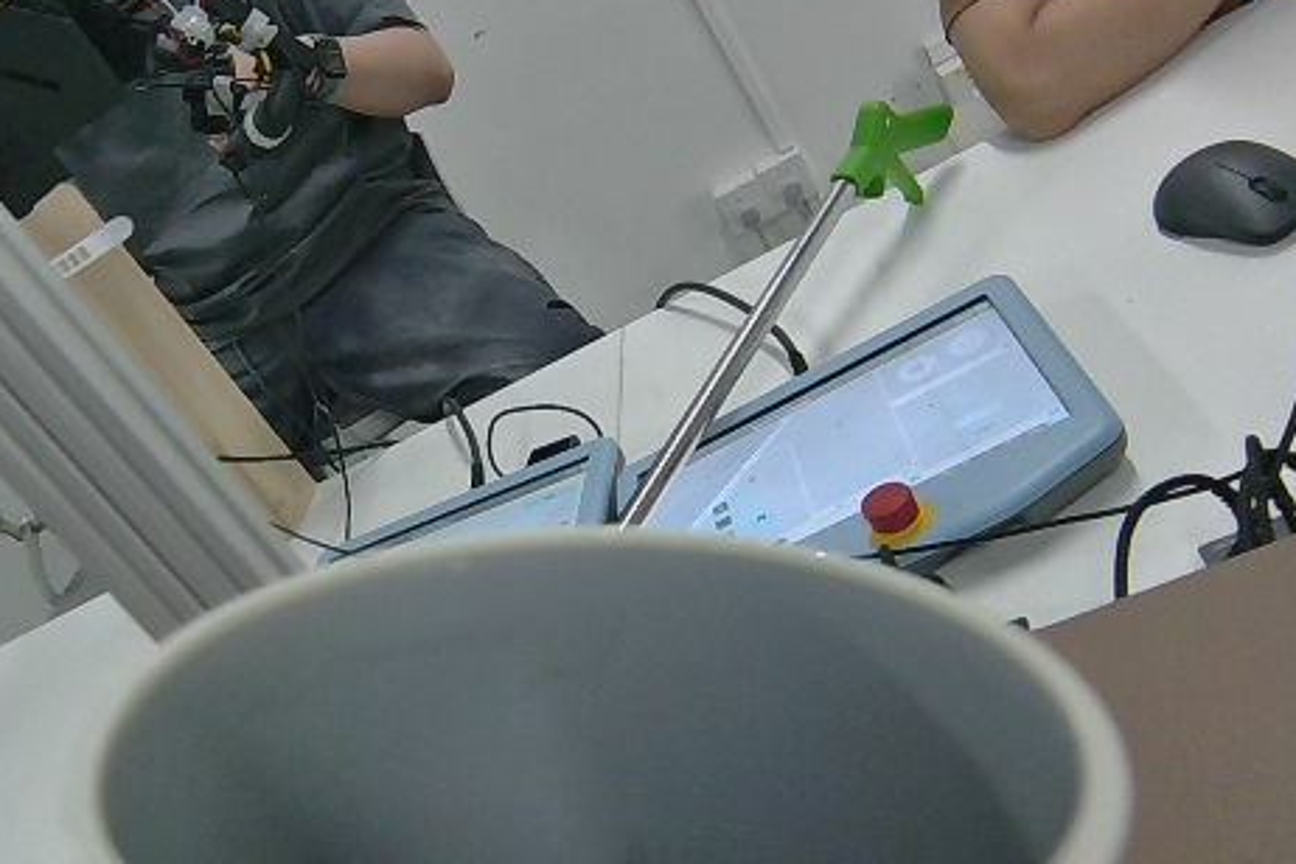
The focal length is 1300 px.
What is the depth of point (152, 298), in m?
1.245
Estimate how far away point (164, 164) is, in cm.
153.4
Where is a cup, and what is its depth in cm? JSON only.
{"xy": [584, 806], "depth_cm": 14.8}
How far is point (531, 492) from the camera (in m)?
0.993
